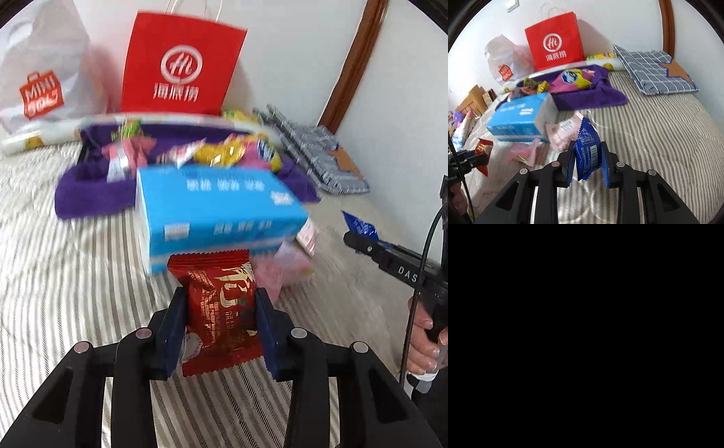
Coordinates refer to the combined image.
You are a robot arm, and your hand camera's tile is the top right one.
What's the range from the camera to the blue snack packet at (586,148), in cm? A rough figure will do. Looks like 10 cm.
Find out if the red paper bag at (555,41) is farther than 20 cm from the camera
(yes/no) yes
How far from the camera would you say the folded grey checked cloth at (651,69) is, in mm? Roughly 290 mm from the viewpoint.
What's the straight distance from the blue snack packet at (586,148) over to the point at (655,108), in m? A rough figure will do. It's about 0.19 m.
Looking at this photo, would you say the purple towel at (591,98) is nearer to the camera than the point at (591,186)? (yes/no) no
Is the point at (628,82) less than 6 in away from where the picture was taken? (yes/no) no
